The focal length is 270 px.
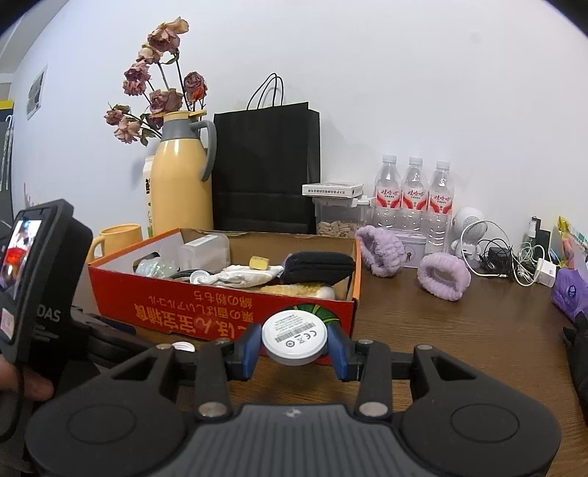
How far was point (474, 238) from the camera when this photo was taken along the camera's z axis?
51.4cm

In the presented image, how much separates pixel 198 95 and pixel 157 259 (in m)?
0.35

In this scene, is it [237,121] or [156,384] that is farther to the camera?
[237,121]

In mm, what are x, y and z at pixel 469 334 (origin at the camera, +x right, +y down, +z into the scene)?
(215, 86, 279)

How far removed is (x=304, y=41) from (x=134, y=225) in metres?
0.62

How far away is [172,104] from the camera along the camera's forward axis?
0.50 metres

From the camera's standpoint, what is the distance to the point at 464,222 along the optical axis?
1.669 ft

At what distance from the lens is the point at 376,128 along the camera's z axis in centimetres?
56.7

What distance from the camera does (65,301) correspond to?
5.33 inches

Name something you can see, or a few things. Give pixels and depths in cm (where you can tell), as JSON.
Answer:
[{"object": "white round disc", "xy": [294, 335], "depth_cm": 13.9}, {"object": "black paper bag", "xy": [265, 165], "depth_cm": 57.0}, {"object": "yellow mug", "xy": [118, 235], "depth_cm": 44.7}, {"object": "yellow thermos", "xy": [181, 195], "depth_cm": 49.8}, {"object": "purple packet", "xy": [569, 294]}, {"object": "red cardboard box", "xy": [205, 311], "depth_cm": 24.8}]

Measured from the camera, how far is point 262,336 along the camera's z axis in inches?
5.40

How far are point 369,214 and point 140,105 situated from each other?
2.836 ft

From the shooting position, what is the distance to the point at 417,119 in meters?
0.53

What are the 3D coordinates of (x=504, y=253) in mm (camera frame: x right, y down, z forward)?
(473, -25, 485)

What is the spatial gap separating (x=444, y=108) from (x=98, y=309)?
0.79 meters

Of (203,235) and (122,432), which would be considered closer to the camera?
(122,432)

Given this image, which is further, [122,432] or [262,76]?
[262,76]

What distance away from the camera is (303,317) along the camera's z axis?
6.00 inches
